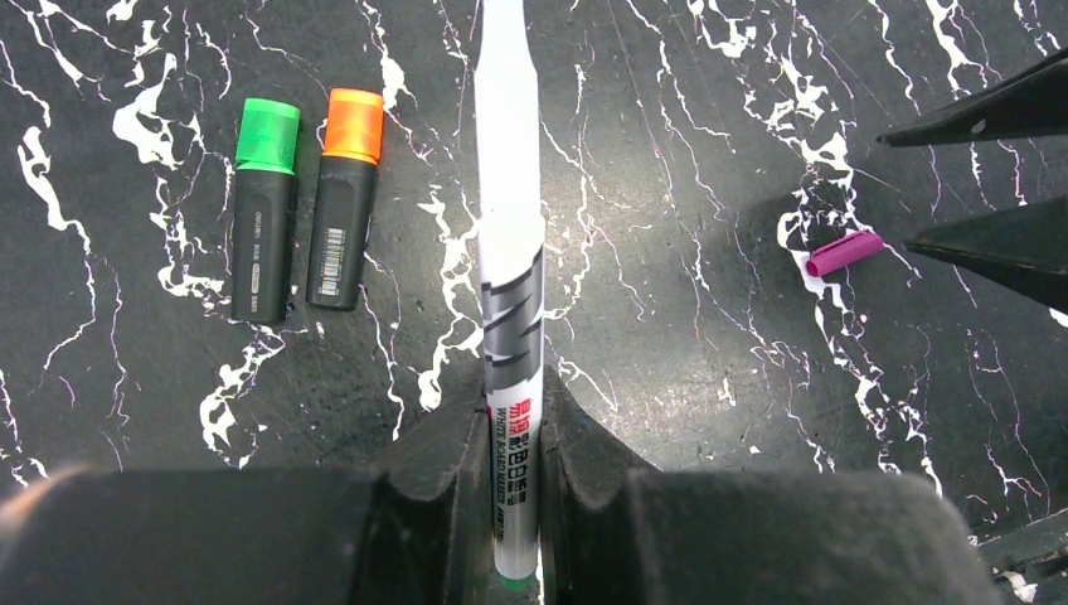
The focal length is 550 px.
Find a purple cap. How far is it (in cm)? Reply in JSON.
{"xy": [862, 245], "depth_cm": 29.8}
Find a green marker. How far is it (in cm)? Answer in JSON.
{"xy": [265, 179], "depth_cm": 26.0}
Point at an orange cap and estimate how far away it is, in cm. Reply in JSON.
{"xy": [354, 114], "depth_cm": 26.4}
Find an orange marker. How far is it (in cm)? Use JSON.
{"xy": [346, 167], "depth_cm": 26.4}
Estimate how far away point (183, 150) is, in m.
0.271
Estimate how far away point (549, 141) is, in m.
0.291
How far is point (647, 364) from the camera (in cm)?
29.2
